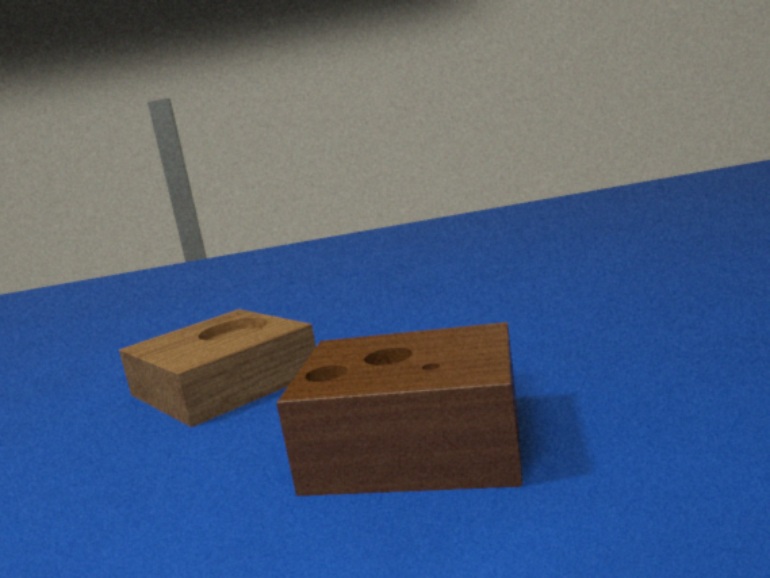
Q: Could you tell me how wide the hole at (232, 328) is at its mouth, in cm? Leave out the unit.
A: 5
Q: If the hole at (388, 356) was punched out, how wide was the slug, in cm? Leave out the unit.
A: 2
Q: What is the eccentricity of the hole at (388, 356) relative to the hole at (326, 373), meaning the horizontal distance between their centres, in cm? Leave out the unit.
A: 3
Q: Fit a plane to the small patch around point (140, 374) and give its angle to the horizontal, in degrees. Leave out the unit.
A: 90
